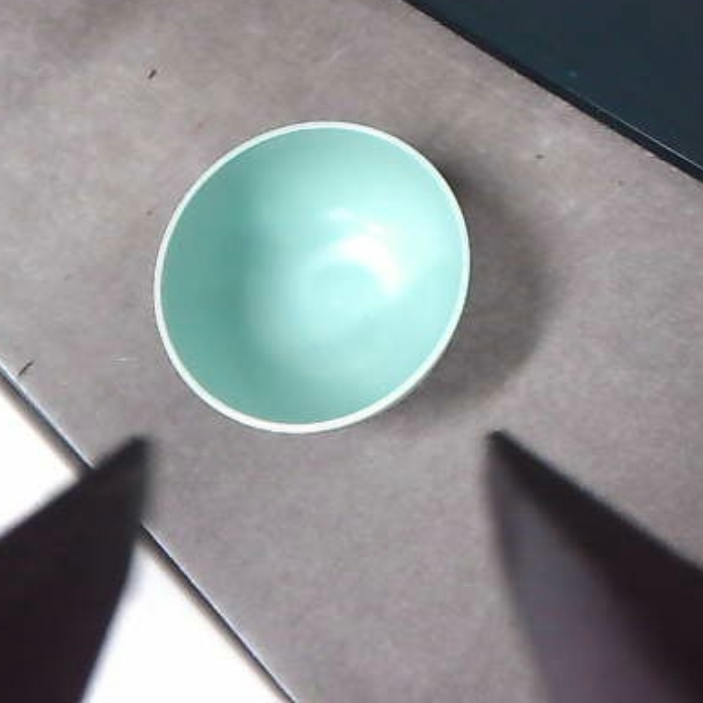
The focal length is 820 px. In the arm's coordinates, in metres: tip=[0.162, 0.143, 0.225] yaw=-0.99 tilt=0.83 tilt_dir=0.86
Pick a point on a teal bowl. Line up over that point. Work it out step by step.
Teal bowl: at (314, 275)
Spot straight below the gripper: (474, 559)
Error right in the picture ≈ -0.057 m
Error up in the picture ≈ 0.113 m
Picture right, in the arm's axes = (cos(yaw), sin(yaw)) = (cos(-0.99), sin(-0.99)) = (0.549, -0.836)
Picture up, in the arm's axes = (-sin(yaw), cos(yaw)) = (0.836, 0.549)
Move = error right × picture right + error up × picture up = -0.057 × (0.549, -0.836) + 0.113 × (0.836, 0.549) = (0.063, 0.110) m
New position = tip + move = (0.162, 0.143) + (0.063, 0.110) = (0.225, 0.253) m
Length of the move = √(0.063² + 0.110²) = 0.127 m
Lined up to begin with (within 0.02 m)? 0.127 ≥ 0.02, so no
